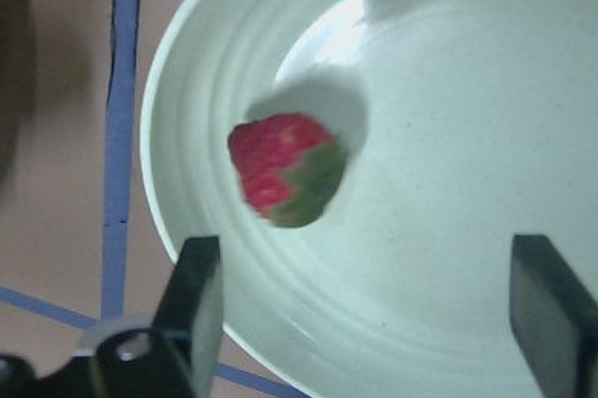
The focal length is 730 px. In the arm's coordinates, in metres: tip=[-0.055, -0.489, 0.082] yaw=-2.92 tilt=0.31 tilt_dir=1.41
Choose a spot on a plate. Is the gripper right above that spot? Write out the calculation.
Plate: pixel (544, 44)
Spot straight below the gripper: (383, 107)
Offset right in the picture: about 0.044 m
Offset up in the picture: about 0.026 m
Picture right, in the arm's axes = (cos(yaw), sin(yaw)) = (cos(-2.92), sin(-2.92)) = (-0.976, -0.220)
Picture up, in the arm's axes = (-sin(yaw), cos(yaw)) = (0.220, -0.976)
Move = offset right * picture right + offset up * picture up = 0.044 * (-0.976, -0.220) + 0.026 * (0.220, -0.976) = (-0.037, -0.035) m
New position = tip + move = (-0.055, -0.489) + (-0.037, -0.035) = (-0.092, -0.524) m
Distance to move = sqrt((-0.037)^2 + (-0.035)^2) = 0.051 m
Lined up (within 0.02 m)? 0.051 >= 0.02, so no
